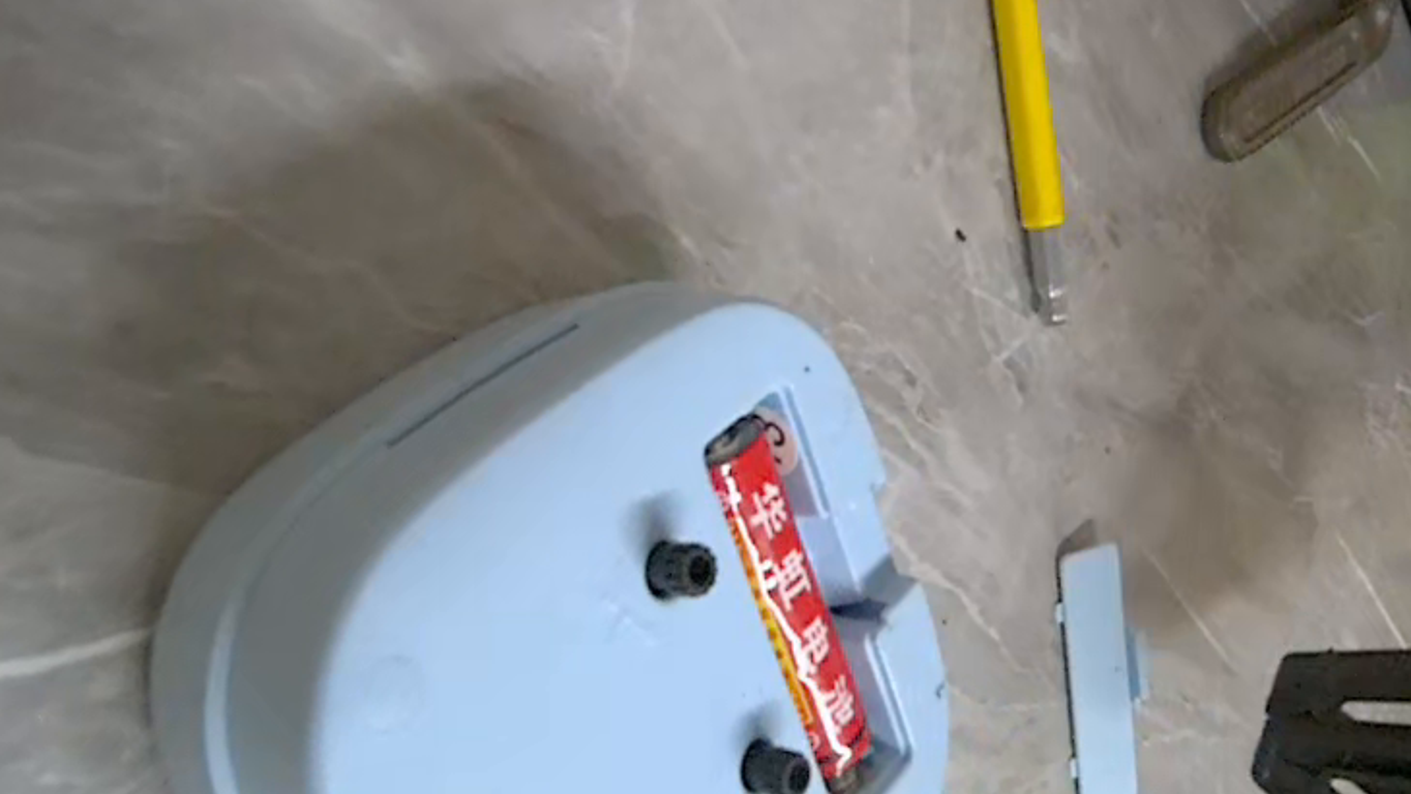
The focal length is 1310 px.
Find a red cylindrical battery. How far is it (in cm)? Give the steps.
Pixel: (790, 618)
Edges: (731, 427), (852, 777)
Size in pixels = sqrt((852 - 731)^2 + (777 - 427)^2) = 370 px
Real size: about 5.1 cm
Depth = focal length * real size / size in pixels = 1310 * 5.1 / 370 = 18.1 cm
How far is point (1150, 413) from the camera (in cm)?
32.1
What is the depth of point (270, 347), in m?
0.16
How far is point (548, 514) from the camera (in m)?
0.14
